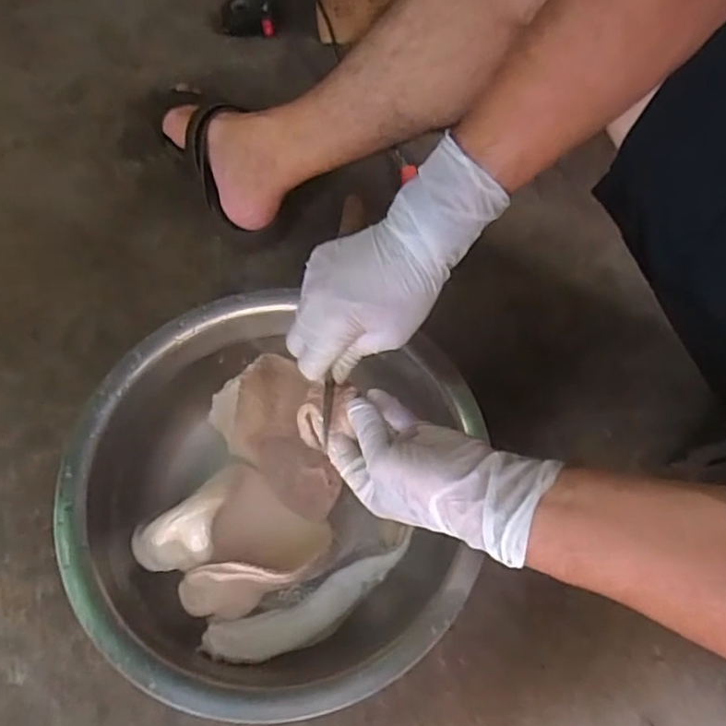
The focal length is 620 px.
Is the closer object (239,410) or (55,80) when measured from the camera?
(239,410)

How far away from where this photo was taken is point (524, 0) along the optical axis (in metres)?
0.438

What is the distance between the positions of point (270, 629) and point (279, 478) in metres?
0.121

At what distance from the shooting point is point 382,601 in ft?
1.627

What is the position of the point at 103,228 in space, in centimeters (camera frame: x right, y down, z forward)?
(-31.2, -16.2, 74.9)

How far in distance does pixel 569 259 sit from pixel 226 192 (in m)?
0.397

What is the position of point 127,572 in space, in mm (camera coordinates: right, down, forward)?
(-192, 171, 506)

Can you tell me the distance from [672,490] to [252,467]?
34.7 centimetres

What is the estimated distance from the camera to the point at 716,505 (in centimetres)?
29.8

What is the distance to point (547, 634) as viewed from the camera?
0.526 metres

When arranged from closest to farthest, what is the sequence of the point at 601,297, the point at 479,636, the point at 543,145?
the point at 543,145
the point at 479,636
the point at 601,297

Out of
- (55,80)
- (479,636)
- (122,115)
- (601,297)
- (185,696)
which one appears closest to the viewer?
(185,696)

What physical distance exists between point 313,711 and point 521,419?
1.137 feet

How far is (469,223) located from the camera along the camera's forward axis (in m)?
0.396

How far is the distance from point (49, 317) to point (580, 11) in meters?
0.622

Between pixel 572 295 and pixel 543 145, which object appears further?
pixel 572 295

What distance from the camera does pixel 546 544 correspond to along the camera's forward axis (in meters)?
0.339

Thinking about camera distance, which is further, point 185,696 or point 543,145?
point 185,696

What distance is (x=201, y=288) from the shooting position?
0.709m

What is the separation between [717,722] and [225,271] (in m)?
0.633

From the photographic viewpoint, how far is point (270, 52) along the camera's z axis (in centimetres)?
91.7

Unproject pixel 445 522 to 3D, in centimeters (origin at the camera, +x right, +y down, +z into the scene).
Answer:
(5.1, 9.9, 38.0)

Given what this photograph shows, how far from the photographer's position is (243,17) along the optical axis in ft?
2.991
